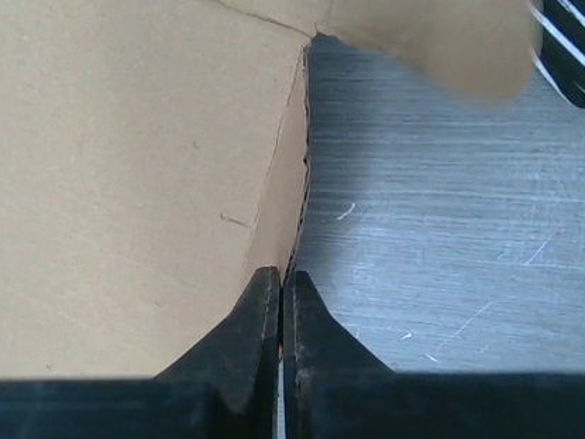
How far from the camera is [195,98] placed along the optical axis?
21.1 centimetres

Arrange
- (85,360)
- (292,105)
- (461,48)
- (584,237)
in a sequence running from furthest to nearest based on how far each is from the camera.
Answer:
(85,360) → (584,237) → (461,48) → (292,105)

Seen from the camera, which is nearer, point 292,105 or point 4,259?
point 292,105

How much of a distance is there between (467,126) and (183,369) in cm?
20.3

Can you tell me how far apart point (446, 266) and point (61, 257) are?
179 millimetres

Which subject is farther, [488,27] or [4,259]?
[4,259]

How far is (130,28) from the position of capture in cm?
21.2

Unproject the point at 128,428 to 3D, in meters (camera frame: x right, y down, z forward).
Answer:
(-0.010, 0.012, 0.033)

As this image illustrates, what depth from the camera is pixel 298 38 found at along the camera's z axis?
0.690 feet

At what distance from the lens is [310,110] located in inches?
10.38

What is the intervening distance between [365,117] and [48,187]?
0.473ft

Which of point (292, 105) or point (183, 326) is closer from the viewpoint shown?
point (292, 105)

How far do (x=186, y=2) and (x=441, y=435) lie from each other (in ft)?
0.681

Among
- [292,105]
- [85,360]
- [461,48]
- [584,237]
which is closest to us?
[292,105]

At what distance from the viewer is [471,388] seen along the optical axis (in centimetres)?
3.4

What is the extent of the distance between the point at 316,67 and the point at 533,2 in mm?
95

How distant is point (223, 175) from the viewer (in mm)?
210

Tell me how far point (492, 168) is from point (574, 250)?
0.054 metres

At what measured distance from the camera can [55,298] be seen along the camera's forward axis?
249 mm

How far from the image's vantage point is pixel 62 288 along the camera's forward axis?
9.69 inches

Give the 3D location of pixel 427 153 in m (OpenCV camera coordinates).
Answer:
(0.063, -0.031, 0.258)

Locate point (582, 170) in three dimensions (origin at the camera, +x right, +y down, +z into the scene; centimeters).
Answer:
(12.8, -2.2, 24.3)

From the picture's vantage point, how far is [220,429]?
1.73 inches
